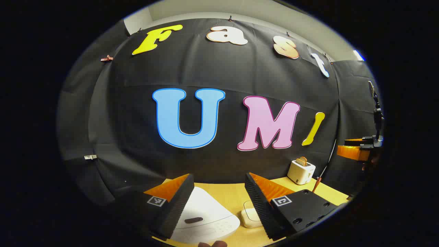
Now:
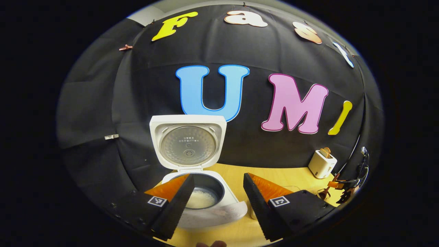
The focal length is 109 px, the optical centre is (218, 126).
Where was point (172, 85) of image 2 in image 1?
[148, 108]
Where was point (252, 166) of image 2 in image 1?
[231, 182]
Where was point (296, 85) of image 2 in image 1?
[268, 106]
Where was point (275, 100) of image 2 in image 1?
[249, 121]
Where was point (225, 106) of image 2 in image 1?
[201, 130]
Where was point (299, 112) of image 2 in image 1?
[272, 130]
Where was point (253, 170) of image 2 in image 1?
[234, 186]
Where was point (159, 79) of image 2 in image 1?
[135, 99]
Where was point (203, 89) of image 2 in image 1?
[179, 113]
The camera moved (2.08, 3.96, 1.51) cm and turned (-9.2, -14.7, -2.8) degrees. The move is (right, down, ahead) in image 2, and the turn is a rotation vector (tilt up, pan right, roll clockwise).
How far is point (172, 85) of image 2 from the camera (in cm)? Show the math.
Match in image 1: (148, 108)
Lens distortion: too large to triangulate
Estimated depth ≈ 46.8 cm
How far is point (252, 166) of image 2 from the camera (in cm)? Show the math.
Match in image 1: (231, 182)
Lens distortion: too large to triangulate
Estimated depth ≈ 65.1 cm
